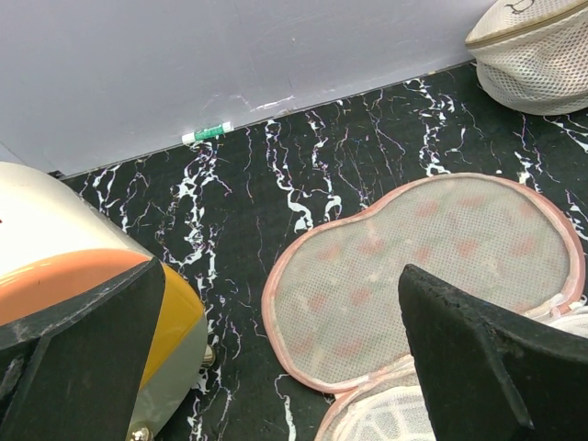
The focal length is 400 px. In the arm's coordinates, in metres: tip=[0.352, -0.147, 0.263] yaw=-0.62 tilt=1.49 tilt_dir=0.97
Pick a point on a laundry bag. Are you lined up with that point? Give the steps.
Laundry bag: pixel (552, 48)
Spot straight below the gripper: (346, 401)
Error right in the picture ≈ 0.254 m
Error up in the picture ≈ 0.328 m
Picture right, in the arm's axes = (cos(yaw), sin(yaw)) = (cos(-0.62), sin(-0.62)) = (0.814, -0.581)
Picture up, in the arm's axes = (-sin(yaw), cos(yaw)) = (0.581, 0.814)
Move = error right × picture right + error up × picture up = 0.254 × (0.814, -0.581) + 0.328 × (0.581, 0.814) = (0.397, 0.119) m
Goal = tip + move = (0.352, -0.147) + (0.397, 0.119) = (0.749, -0.028) m
Length of the move = √(0.397² + 0.119²) = 0.414 m
Lined up (within 0.02 m)? 0.414 ≥ 0.02, so no
